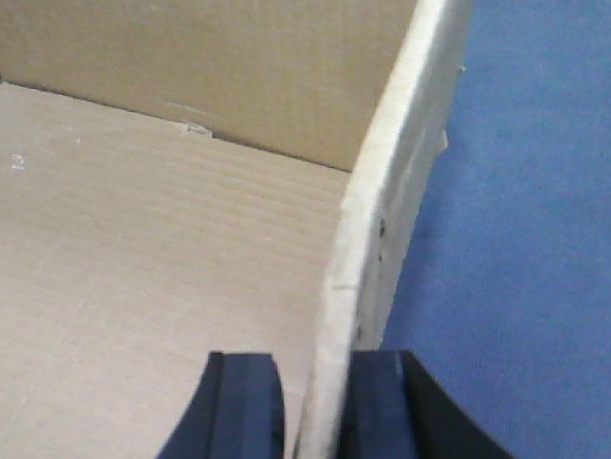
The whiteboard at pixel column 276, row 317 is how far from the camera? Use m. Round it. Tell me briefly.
This photo doesn't show any whiteboard.
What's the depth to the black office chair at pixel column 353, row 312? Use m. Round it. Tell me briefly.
There isn't a black office chair in this view.
